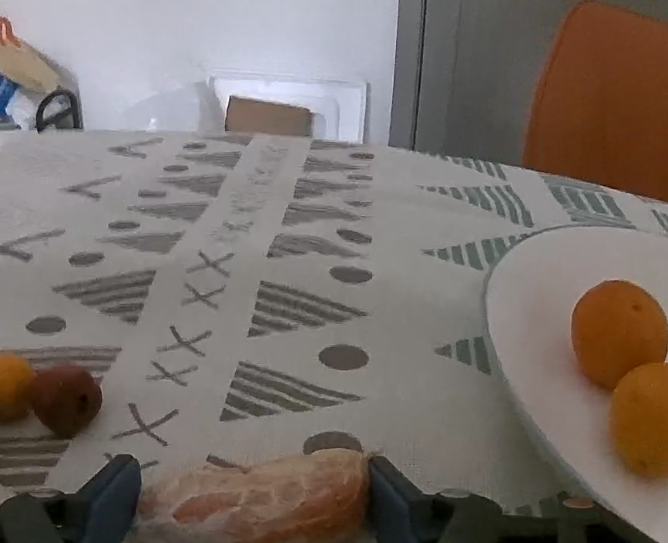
Prompt: Which is further into the scene, pixel (60, 142) or pixel (456, 535)?
Response: pixel (60, 142)

Prompt: Which of pixel (213, 106) and pixel (246, 252) is at the front, depth-wise?
Response: pixel (246, 252)

Prompt: Find the distance between pixel (192, 538) and the camera. Report lengths in millimeters. Just the number.
Response: 113

Prompt: What is the depth value of pixel (310, 366) in millimeters? Just the number.
Response: 216

Prompt: How far apart are pixel (456, 535) and pixel (192, 538) in real space, point to point in millimeters? Just the number.
Response: 62

